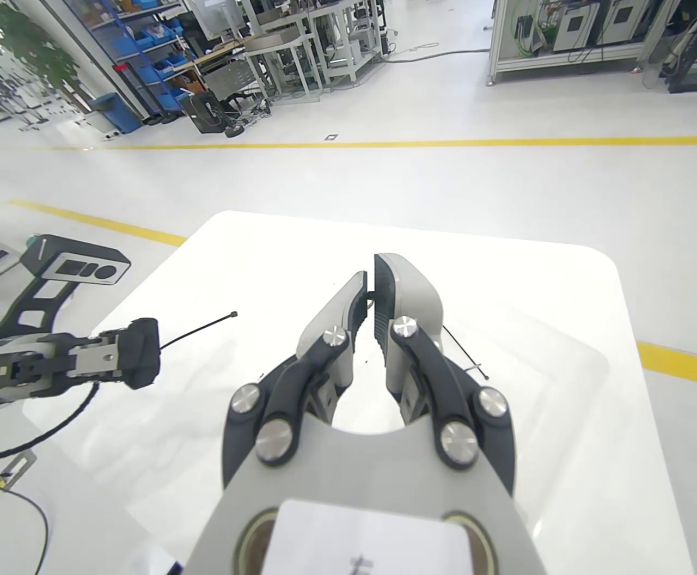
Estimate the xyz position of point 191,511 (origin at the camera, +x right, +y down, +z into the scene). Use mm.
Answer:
(-228, 311, 311)

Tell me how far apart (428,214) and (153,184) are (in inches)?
121.51

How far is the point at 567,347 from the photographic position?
0.345 m

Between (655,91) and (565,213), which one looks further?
(655,91)

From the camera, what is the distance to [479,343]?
14.66 inches

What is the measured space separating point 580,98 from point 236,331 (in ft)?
9.609

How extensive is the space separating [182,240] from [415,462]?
7.970ft

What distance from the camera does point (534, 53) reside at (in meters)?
2.296

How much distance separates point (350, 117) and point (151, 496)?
3.198 meters

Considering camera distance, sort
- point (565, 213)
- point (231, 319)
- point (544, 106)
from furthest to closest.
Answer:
point (544, 106), point (565, 213), point (231, 319)

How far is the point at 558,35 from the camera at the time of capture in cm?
212.0

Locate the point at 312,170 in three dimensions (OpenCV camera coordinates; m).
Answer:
(-0.521, -0.906, 2.221)

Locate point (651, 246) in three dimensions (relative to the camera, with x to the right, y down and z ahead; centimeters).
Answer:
(130.2, -10.1, 112.1)

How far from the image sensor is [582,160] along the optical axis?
1.556 metres

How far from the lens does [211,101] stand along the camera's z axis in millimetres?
3206

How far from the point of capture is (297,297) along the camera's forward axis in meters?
0.505

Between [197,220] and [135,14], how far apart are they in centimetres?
391.7

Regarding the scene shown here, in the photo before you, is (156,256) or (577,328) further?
(156,256)

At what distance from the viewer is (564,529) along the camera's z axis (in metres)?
0.243

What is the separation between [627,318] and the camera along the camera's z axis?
35.2 centimetres

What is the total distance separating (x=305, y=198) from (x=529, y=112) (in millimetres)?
1998

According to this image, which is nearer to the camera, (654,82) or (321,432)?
(321,432)

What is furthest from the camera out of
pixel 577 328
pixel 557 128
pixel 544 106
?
pixel 544 106
